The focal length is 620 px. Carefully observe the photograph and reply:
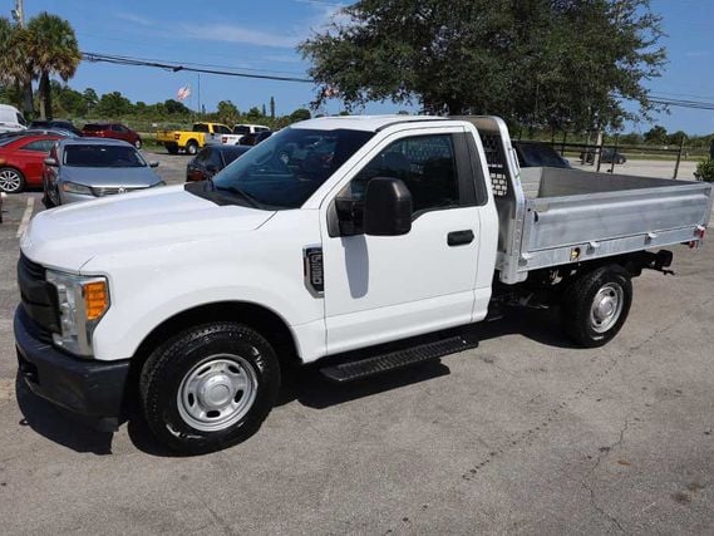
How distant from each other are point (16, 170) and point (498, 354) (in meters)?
13.2

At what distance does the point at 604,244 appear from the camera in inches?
206

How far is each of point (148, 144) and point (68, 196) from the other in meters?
32.5

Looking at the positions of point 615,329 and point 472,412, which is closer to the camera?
point 472,412

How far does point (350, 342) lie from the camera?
3918 mm

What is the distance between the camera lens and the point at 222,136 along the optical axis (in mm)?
32346

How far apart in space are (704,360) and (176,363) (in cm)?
454

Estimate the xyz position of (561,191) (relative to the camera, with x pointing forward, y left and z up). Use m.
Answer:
(6.99, -2.31, 0.86)

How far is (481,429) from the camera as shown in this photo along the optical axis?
4009mm

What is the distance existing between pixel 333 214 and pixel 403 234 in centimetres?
45

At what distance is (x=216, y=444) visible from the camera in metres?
3.57

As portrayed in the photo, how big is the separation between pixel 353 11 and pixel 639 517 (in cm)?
1808

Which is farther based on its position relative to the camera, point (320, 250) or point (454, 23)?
point (454, 23)

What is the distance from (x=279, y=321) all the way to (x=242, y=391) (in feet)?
1.50

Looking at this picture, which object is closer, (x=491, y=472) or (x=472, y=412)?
(x=491, y=472)

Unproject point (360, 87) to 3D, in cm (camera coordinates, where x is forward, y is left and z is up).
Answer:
(1819, -11, 533)

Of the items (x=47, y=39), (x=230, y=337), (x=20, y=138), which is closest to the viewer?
(x=230, y=337)

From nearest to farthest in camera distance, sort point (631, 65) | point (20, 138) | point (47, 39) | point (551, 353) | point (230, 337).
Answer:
point (230, 337) < point (551, 353) < point (20, 138) < point (631, 65) < point (47, 39)

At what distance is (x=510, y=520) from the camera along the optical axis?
10.2ft

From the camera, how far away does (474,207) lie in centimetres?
428

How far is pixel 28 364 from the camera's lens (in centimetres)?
342

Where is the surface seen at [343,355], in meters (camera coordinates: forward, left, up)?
(4.14, 0.09, -0.59)

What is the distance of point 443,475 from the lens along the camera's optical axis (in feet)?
11.4
